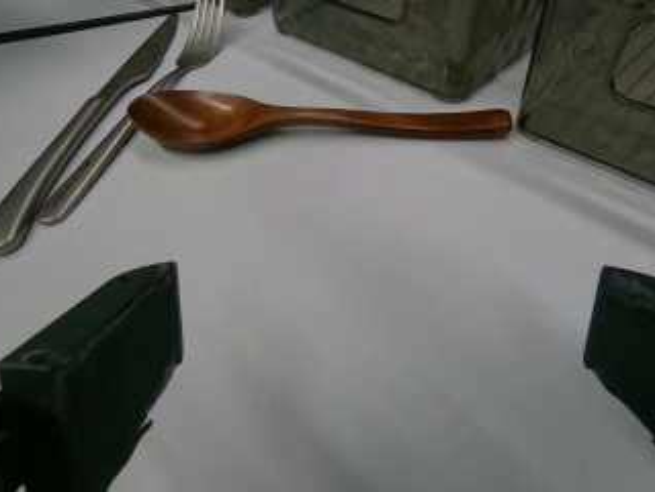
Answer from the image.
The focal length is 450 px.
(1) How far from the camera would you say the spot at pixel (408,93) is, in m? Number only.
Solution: 0.232
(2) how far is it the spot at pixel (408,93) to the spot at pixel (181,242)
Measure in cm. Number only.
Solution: 13.8
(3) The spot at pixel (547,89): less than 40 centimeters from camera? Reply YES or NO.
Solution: YES
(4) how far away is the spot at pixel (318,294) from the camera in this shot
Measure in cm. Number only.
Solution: 15.8
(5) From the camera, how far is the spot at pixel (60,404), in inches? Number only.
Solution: 2.2
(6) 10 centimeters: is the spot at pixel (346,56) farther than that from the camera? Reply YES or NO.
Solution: YES
